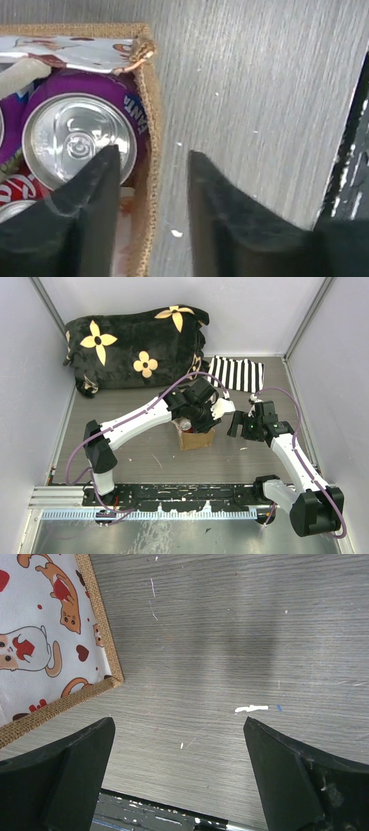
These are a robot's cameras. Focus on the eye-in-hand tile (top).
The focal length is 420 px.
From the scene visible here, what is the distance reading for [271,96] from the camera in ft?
1.077

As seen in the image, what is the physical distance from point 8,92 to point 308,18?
0.788 feet

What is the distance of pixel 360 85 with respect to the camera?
33.1 centimetres

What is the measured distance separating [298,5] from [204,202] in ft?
0.827

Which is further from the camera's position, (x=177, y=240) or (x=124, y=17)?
(x=177, y=240)

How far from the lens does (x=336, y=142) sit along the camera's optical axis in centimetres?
34.5

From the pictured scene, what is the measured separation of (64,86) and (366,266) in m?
0.162

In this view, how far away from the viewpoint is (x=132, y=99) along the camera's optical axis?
186 mm

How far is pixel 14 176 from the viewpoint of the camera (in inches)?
8.69

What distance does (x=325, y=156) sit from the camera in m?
0.348

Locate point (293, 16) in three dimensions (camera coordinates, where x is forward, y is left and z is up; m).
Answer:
(0.310, -0.081, 0.091)

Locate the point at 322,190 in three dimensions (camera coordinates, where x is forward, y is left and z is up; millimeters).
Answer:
(358, -114, -43)

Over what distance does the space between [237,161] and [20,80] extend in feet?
0.734

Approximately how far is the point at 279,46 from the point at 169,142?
0.367 feet

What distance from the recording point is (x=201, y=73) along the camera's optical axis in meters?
0.318

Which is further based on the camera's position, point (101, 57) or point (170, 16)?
point (170, 16)

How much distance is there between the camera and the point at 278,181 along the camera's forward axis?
352 millimetres

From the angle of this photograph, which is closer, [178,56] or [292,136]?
[178,56]

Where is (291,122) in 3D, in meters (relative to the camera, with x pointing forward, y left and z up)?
(0.336, -0.084, 0.013)

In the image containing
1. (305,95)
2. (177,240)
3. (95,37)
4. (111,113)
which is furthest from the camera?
(177,240)

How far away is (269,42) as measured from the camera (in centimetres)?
31.5

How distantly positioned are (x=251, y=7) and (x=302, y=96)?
80 millimetres

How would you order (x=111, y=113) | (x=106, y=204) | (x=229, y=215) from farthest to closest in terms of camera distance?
(x=111, y=113)
(x=106, y=204)
(x=229, y=215)
